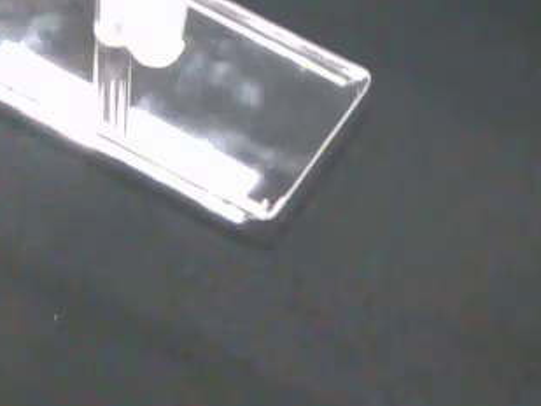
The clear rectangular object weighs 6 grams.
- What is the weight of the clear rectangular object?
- 6 grams
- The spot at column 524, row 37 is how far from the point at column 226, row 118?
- ~16.0 cm
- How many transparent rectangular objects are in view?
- One
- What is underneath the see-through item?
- A dark grey surface
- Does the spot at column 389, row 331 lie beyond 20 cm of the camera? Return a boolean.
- true
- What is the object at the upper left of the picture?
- A clear, shiny rectangular piece
